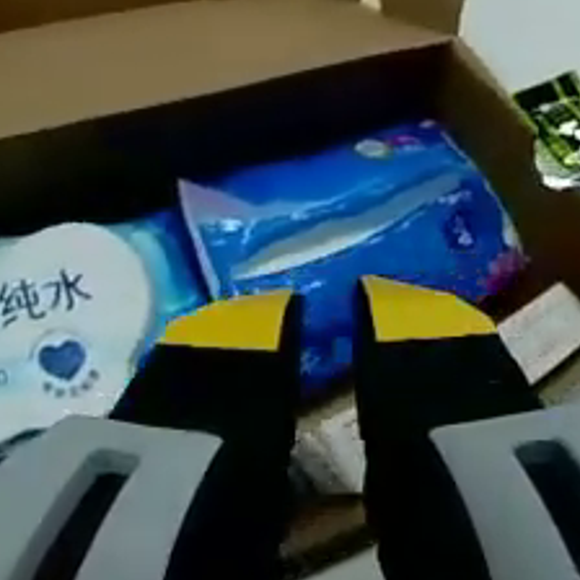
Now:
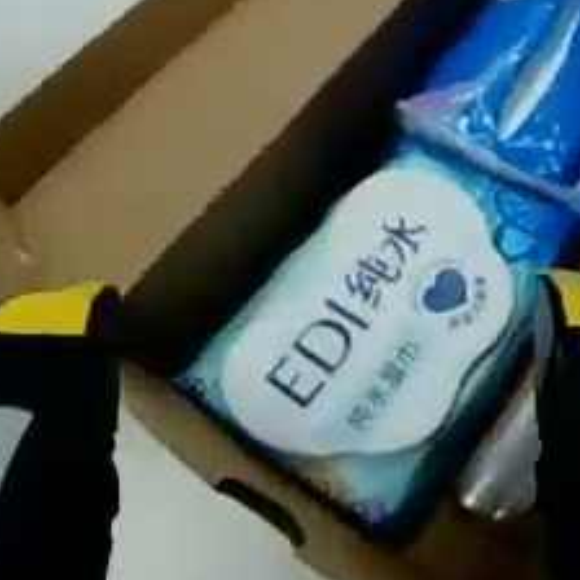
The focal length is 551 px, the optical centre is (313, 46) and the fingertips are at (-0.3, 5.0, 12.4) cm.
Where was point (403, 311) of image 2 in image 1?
[21, 345]
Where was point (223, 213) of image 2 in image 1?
out of view
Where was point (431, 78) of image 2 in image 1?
[228, 179]
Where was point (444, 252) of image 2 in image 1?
[86, 328]
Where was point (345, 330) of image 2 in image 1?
out of view
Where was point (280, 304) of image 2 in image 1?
out of view
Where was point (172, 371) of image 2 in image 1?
out of view
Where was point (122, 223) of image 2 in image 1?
out of view
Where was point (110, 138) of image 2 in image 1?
out of view
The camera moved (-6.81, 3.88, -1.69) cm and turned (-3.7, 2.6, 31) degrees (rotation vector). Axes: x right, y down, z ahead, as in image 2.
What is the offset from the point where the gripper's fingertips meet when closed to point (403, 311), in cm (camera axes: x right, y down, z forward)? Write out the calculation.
In image 1: (21, 345)
Lens distortion: too large to triangulate
Depth ≈ 16.0 cm
Right of the camera ≈ 2.9 cm
Down from the camera ≈ 8.5 cm
Offset = (right, down, depth) - fingertips = (2.9, 8.5, 16.0) - (-0.3, 5.0, 12.4) = (3.2, 3.5, 3.6) cm
Between the fingers? no
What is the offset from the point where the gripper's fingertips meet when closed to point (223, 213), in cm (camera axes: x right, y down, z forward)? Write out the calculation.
In image 1: out of view, so can't triangulate
Depth ≈ 17.6 cm
Right of the camera ≈ -3.0 cm
Down from the camera ≈ 5.6 cm
Offset = (right, down, depth) - fingertips = (-3.0, 5.6, 17.6) - (-0.3, 5.0, 12.4) = (-2.7, 0.6, 5.2) cm
Between the fingers? no
